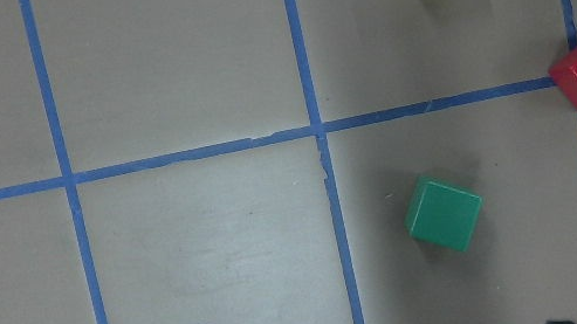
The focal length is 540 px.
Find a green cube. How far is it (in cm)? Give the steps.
Location: (441, 214)
Endpoints: (410, 203), (474, 225)
Size in pixels = √((474 − 410)² + (225 − 203)²) = 68 px
True size ≈ 5.6 cm
Distance from the camera = focal length × true size / size in pixels = 540 × 5.6 / 68 = 44.5 cm
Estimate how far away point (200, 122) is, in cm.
50.4
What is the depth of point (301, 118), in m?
0.501
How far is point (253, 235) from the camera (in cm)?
51.0
